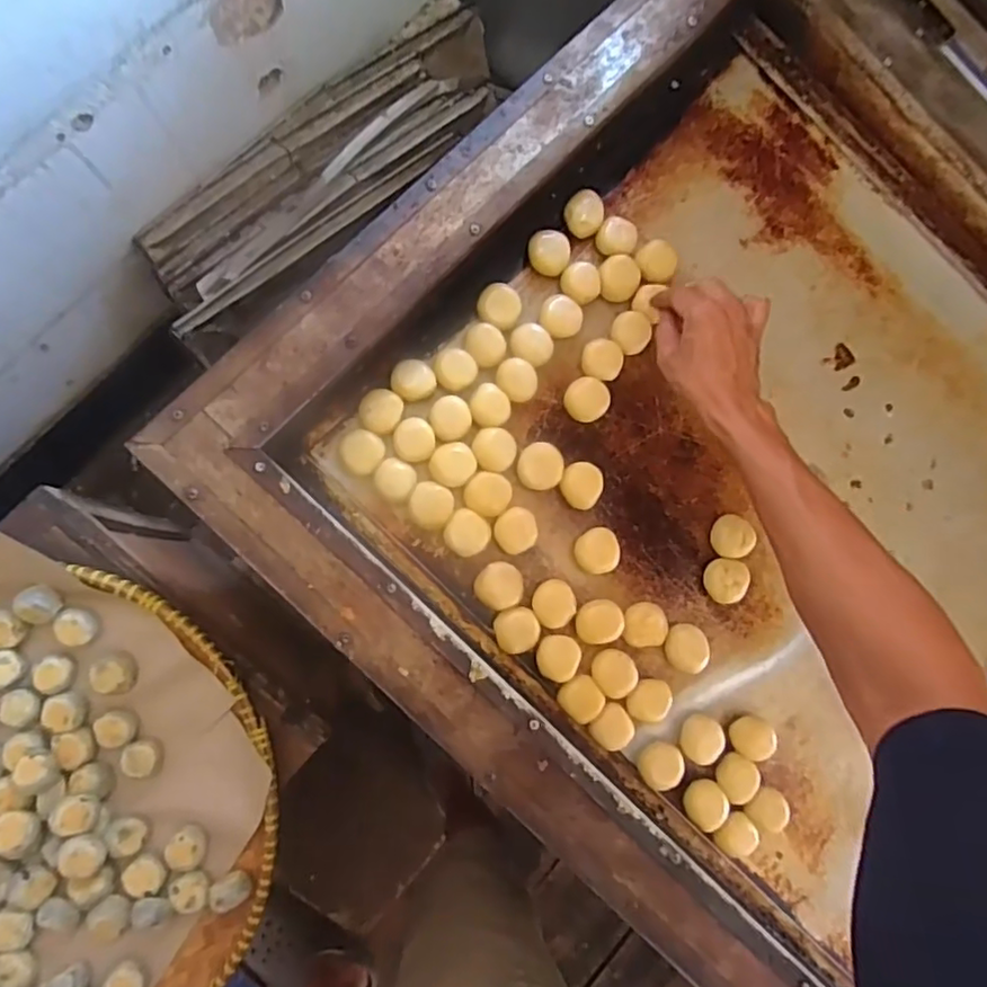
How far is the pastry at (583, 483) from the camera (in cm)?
60.4
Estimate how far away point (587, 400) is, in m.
0.603
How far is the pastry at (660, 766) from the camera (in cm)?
58.6
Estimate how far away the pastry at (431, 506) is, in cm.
57.9
